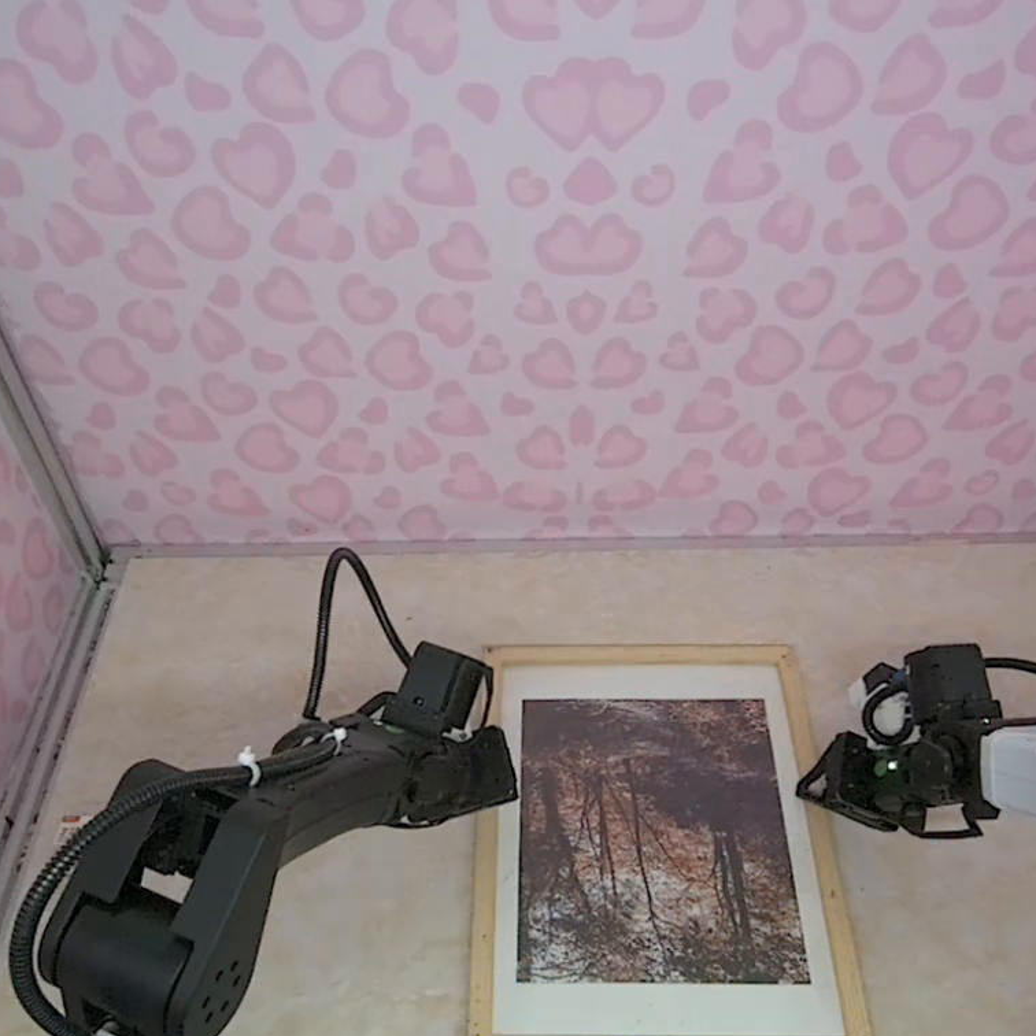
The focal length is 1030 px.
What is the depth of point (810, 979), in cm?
88.9
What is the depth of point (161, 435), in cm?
114.1
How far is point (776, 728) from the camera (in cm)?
104.8
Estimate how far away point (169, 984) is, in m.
0.50
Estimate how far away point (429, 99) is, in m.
0.88
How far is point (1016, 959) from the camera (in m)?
0.92
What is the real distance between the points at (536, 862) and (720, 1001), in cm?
20.1
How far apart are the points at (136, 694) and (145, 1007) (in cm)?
66.6
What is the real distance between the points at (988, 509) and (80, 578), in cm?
110.7
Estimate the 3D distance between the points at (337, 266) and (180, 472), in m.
0.33
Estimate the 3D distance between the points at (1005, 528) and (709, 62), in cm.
68.3
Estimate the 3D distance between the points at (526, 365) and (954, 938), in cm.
69.5
